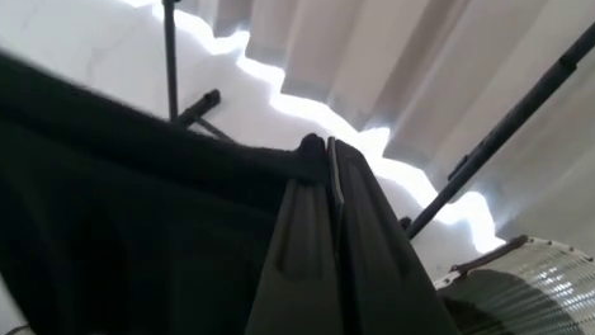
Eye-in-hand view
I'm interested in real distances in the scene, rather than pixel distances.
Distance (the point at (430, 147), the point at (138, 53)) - 1.0 m
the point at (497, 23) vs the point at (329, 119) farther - the point at (329, 119)
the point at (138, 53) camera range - 1.4 m
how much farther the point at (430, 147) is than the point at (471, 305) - 0.3 m
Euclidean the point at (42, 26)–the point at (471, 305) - 1.5 m
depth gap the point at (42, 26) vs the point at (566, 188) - 0.3 m
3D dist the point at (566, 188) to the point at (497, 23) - 0.5 m
